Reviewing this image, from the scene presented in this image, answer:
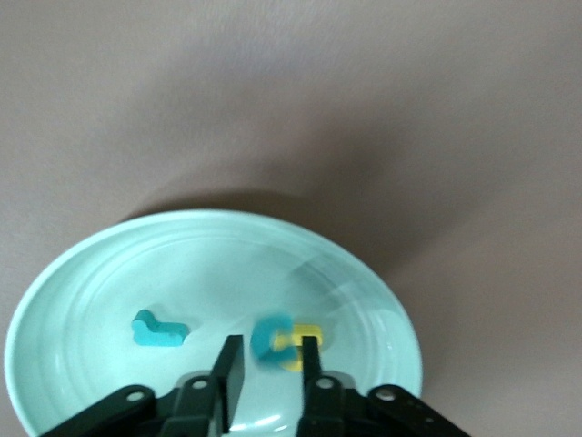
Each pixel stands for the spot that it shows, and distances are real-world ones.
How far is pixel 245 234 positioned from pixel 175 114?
59mm

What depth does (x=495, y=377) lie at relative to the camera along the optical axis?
0.679 ft

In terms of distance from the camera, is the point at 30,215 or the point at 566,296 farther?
the point at 566,296

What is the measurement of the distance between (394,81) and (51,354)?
8.01 inches

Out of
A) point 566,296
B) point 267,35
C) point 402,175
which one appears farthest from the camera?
point 566,296

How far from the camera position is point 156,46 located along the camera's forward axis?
0.452 feet

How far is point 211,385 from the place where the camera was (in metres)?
0.116

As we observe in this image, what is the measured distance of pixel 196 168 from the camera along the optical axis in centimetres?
15.5

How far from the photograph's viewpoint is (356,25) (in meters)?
0.137

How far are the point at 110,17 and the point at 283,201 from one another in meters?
0.099

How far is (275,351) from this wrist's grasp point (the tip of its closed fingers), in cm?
1.8

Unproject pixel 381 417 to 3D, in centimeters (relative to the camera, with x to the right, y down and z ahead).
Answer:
(2.6, 5.7, 10.2)

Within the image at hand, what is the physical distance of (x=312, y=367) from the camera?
13.1cm

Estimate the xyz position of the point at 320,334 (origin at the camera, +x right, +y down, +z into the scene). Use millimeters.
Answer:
(14, 57, 180)

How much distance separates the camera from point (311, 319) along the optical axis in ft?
0.584

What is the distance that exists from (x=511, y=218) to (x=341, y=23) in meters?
0.120

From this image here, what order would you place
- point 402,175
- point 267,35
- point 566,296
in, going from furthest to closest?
point 566,296 > point 402,175 > point 267,35

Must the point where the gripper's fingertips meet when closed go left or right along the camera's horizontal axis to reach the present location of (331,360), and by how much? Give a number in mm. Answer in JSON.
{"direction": "right", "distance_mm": 30}

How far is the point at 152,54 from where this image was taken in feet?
0.455

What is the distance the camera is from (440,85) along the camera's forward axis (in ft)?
0.481

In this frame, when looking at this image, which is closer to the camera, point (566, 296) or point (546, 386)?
point (566, 296)

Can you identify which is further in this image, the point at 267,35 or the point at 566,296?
the point at 566,296

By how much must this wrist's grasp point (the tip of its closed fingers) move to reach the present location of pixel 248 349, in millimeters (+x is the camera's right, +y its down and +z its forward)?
(-13, 4, 19)

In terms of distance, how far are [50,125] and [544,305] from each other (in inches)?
10.12

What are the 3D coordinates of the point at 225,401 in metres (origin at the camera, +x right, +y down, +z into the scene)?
(-0.024, 0.063, 0.124)

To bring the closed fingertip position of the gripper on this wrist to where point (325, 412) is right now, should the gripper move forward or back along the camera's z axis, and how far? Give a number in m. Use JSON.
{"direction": "back", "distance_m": 0.069}
